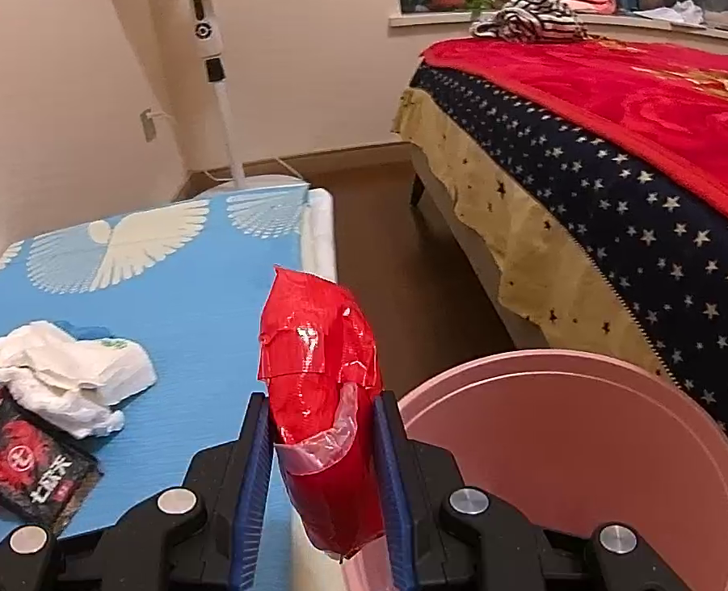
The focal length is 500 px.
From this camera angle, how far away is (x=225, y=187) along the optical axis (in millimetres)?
1453

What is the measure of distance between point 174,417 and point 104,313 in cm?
18.5

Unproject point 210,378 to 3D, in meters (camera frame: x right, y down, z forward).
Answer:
(-0.110, 0.060, 0.343)

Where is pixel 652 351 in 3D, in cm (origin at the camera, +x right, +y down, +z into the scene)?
(21.3, 4.1, 31.9)

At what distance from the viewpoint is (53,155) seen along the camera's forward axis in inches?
29.45

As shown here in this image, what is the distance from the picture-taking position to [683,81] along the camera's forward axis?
49.7cm

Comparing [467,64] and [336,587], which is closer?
[336,587]

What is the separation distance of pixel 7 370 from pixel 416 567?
312 mm

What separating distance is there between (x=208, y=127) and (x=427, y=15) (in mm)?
804

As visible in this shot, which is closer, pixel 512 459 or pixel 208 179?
pixel 512 459

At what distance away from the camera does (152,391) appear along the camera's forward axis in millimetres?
338

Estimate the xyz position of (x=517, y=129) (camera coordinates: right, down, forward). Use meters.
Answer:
(0.179, -0.189, 0.530)

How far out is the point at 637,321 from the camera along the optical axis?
1.107ft

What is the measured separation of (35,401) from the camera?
0.258m

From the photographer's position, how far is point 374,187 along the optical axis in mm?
1517

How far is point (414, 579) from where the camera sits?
65 millimetres

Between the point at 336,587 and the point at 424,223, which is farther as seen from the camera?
the point at 424,223

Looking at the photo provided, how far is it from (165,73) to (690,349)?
1.576m

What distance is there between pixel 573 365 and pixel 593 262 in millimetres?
110

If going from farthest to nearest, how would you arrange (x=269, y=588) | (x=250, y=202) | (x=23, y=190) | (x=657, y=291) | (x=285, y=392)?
(x=23, y=190)
(x=250, y=202)
(x=657, y=291)
(x=269, y=588)
(x=285, y=392)

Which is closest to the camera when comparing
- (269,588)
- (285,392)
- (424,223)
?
(285,392)

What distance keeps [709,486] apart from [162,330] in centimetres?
43.8

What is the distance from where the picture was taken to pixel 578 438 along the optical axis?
13.47 inches
